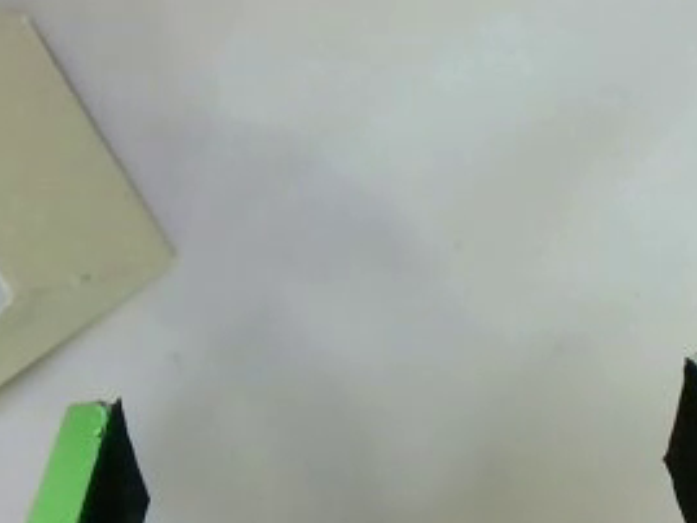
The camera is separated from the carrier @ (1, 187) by 6.9 inches.
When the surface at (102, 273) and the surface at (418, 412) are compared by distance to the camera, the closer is the surface at (102, 273).
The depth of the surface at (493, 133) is 9.2 inches.
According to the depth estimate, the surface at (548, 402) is 9.2 inches from the camera.
